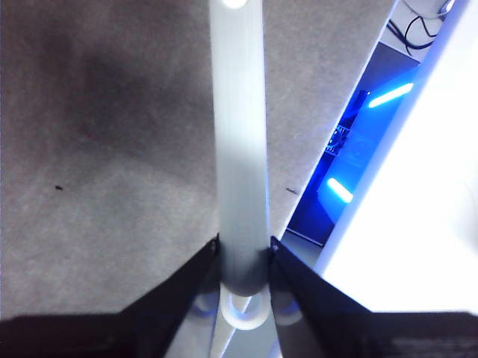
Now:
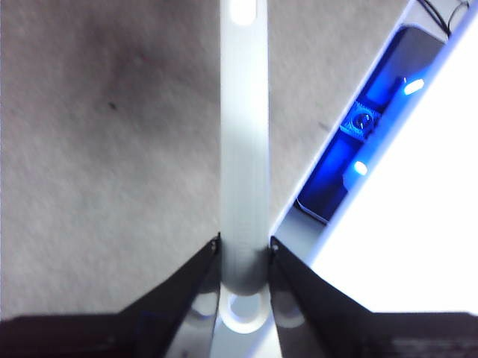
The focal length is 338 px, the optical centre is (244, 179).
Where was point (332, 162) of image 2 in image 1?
hidden
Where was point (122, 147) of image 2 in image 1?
[72, 230]
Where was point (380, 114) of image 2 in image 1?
[348, 129]
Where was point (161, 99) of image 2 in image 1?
[112, 175]
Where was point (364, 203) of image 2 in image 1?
[339, 266]
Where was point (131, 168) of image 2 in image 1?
[84, 251]
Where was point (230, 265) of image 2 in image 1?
moved
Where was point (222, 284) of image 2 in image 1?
moved
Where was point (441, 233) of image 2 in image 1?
[420, 289]
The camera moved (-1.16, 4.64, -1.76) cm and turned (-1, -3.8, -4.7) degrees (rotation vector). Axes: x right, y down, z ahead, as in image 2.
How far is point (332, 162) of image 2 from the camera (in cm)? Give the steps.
Same point in image 1: hidden, so can't triangulate
Depth by eye ≈ 90.5 cm
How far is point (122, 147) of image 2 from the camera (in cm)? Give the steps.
Same point in image 1: (72, 230)
Lens distortion: small
Corrected for the turn = (72, 230) rotated by (1, 3.8, 4.7) degrees = (96, 210)
Disparity in y = 210 - 147 = 63 px
Pixels from centre = 210 - 179 = 31 px
Depth = (focal length × move down - pixels from centre × move ahead) / disparity = (338 × 4.64 - 31 × (-1.76)) / 63 = (1568.32 - (-54.56)) / 63 = 1622.88 / 63 = 25.8 cm
